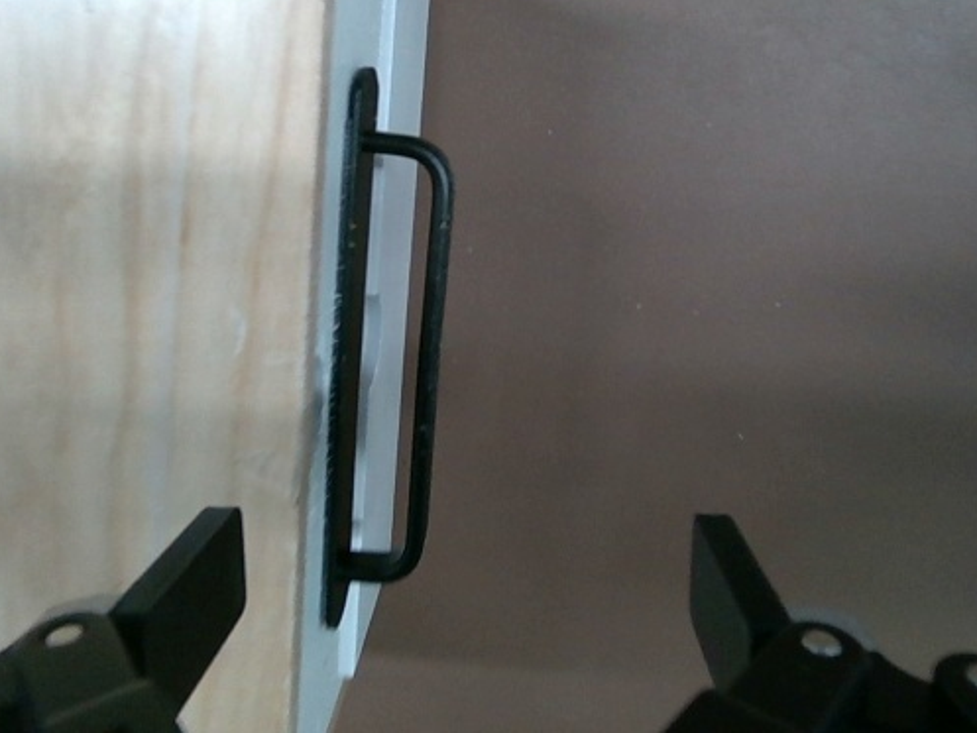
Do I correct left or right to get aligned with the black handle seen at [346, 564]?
Left, no doubt.
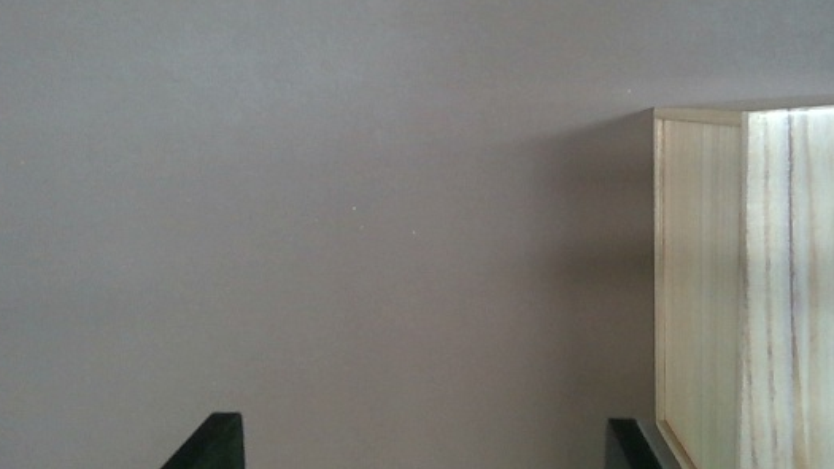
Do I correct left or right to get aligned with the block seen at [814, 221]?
Right, no doubt.
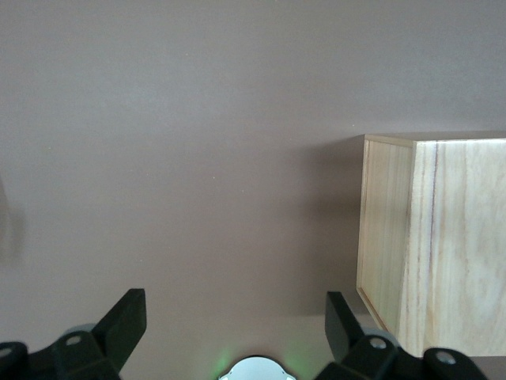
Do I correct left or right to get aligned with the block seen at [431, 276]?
Right, no doubt.
